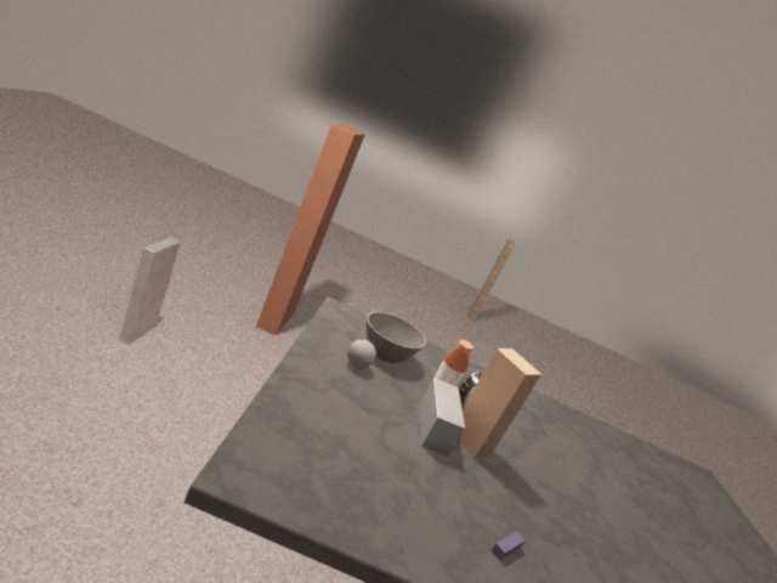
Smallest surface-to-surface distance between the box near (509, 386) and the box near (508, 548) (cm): 16.1
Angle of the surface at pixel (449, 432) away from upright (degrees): 0
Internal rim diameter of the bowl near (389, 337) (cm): 13.5
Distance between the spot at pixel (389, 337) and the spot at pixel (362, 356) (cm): 18.7
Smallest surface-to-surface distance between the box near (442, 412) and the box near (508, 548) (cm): 16.2
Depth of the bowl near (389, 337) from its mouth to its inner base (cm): 6.2
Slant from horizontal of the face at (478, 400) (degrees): 90
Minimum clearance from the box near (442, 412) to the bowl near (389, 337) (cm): 10.1
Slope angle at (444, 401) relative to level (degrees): 0
